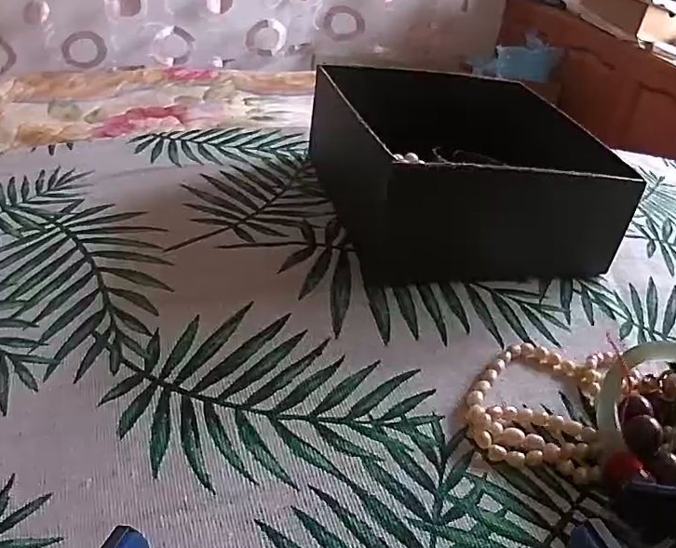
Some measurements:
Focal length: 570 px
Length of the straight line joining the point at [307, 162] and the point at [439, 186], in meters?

~0.129 meters

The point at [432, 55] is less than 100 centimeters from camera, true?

no

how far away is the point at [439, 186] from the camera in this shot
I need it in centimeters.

~21.2 centimeters

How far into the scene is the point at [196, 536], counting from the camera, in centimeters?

~13.9 centimeters

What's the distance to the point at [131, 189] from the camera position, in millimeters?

~284 millimeters

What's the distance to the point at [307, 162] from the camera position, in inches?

~12.8 inches

